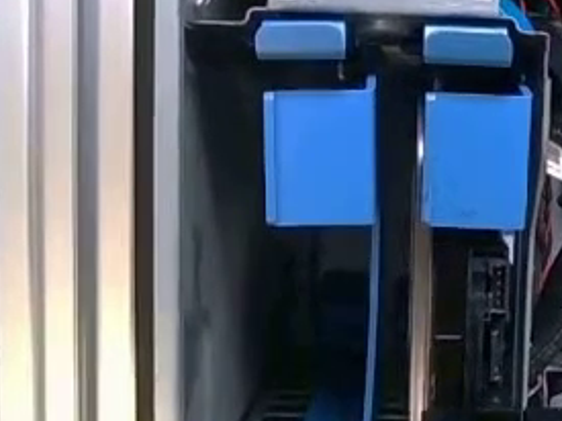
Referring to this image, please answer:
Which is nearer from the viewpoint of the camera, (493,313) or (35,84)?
(493,313)

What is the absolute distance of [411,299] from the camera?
6.49 inches

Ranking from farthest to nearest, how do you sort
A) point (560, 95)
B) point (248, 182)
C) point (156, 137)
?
point (248, 182) → point (560, 95) → point (156, 137)

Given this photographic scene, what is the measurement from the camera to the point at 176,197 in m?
0.149

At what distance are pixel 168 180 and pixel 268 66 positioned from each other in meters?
0.030

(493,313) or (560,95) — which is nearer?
(493,313)

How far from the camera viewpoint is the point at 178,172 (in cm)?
14.8

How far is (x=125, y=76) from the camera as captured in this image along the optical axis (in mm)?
315

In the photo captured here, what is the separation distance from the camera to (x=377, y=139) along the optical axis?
0.519 ft

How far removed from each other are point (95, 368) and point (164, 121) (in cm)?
20.2

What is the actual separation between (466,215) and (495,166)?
1.1 cm

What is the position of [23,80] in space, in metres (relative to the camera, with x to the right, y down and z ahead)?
(-0.094, -0.048, 0.320)

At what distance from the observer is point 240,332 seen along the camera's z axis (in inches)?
8.83

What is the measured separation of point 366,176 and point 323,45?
0.085 ft

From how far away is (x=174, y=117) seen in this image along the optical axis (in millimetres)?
147

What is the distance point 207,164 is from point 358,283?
0.132 m

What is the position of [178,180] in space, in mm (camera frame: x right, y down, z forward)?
(-17, -5, 149)

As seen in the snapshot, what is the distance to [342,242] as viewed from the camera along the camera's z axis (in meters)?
0.299

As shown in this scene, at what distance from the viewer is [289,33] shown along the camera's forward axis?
149mm

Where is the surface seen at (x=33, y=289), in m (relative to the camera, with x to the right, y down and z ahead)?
(-0.092, 0.030, 0.327)

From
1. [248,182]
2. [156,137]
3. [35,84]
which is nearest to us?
[156,137]

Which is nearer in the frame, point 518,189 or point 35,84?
point 518,189
